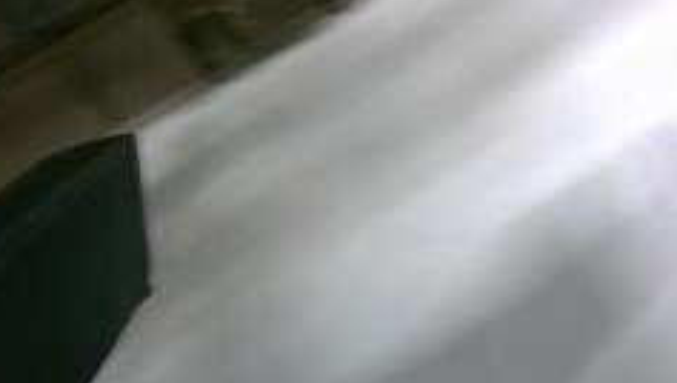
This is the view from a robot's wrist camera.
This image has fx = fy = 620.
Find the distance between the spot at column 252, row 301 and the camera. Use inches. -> 4.7 inches.
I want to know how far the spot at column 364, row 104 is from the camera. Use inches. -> 5.0 inches.
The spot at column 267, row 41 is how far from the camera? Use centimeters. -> 12.0 centimeters.
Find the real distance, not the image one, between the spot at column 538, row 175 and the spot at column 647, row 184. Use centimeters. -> 2.1 centimeters.
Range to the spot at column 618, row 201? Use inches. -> 4.6 inches.
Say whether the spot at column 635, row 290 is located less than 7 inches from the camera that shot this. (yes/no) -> Yes.
